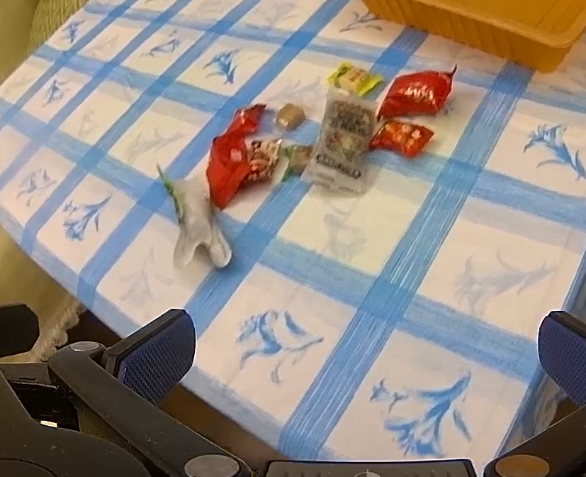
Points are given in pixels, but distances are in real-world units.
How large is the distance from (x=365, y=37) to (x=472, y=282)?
298 millimetres

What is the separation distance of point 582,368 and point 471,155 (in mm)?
310

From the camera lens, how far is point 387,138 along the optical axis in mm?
406

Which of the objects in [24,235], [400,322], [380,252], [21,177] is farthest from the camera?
[21,177]

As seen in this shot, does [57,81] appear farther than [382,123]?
Yes

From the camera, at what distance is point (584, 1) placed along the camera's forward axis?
43.8 centimetres

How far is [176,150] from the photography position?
1.632ft

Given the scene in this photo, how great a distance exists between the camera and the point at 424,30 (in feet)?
1.605

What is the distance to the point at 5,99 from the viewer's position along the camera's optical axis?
2.267ft

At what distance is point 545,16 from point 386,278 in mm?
319

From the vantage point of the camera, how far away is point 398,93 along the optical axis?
41.3cm

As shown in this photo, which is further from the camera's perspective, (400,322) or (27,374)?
(400,322)

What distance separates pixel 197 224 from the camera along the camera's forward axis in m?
0.402

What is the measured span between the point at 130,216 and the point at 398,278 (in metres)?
0.250

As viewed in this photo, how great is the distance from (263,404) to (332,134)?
0.675 ft

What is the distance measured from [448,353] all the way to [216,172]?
23.1cm

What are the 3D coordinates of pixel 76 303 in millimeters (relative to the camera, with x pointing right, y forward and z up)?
(-560, 1288, -174)

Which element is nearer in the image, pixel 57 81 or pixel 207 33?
pixel 207 33

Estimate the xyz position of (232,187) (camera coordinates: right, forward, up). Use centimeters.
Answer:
(-4.9, 42.4, 4.1)

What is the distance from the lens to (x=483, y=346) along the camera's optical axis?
303 millimetres

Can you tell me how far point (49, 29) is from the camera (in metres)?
1.245

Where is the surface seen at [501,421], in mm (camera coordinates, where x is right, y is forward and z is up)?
(115, 274, -107)

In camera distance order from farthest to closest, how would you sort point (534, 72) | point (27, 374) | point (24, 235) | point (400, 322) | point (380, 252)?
point (24, 235) → point (534, 72) → point (380, 252) → point (400, 322) → point (27, 374)
